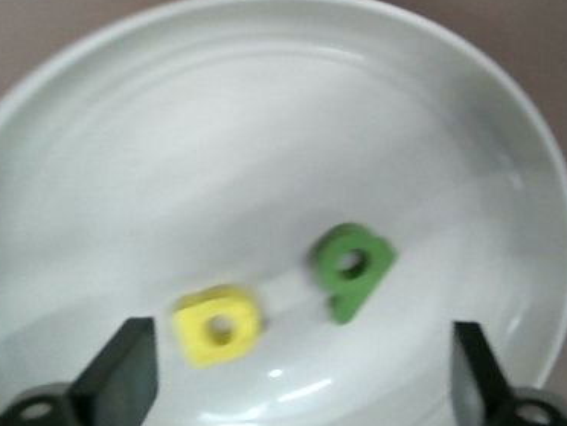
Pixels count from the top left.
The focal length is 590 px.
Q1. to get to the beige plate at pixel column 38, row 156, which way does the gripper go and how far on each axis
Answer in millimeters. Roughly is fine. Tell me briefly.
A1. Approximately 76 mm left, 51 mm up and 7 mm forward.

